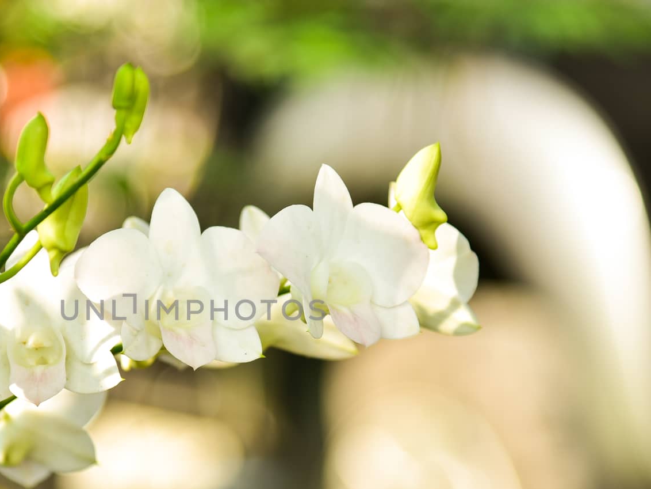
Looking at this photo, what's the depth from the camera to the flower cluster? 37.6 centimetres
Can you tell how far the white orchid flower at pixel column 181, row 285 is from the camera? 38.0 centimetres
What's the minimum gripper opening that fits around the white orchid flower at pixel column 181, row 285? 5.4 centimetres
